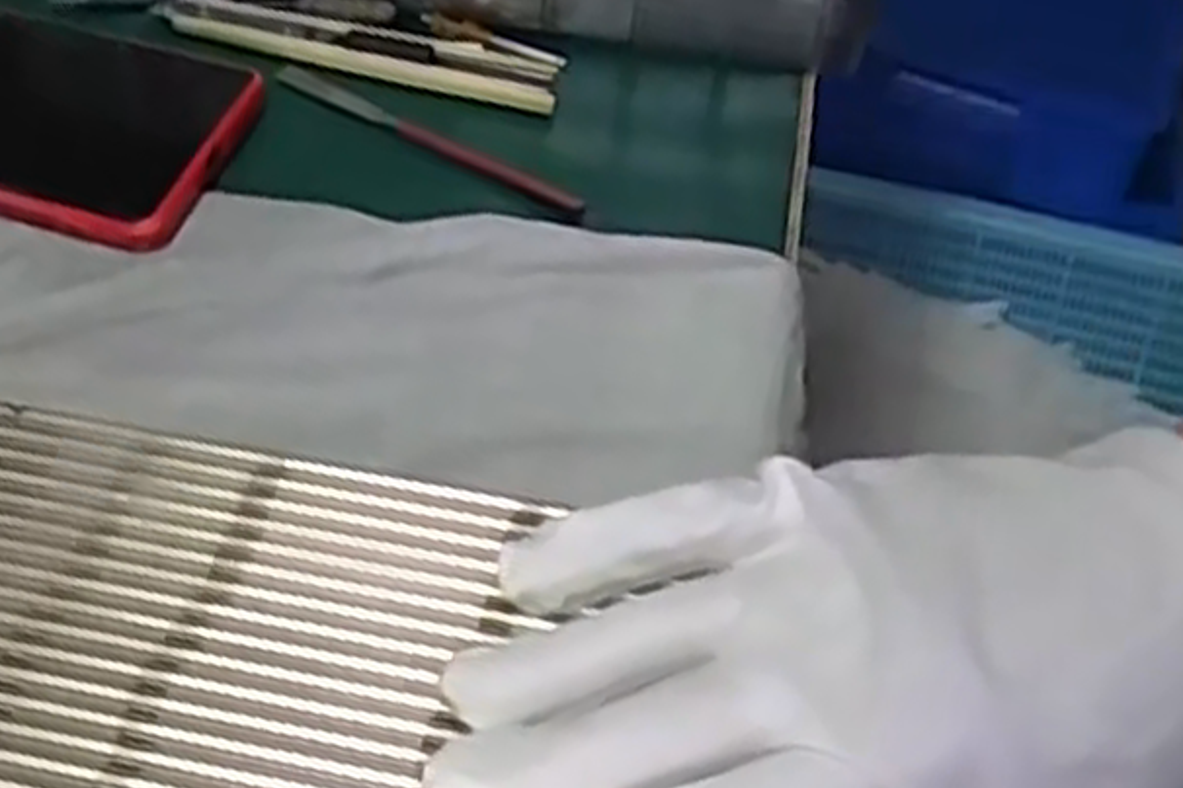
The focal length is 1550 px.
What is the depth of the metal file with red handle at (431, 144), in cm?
46.1
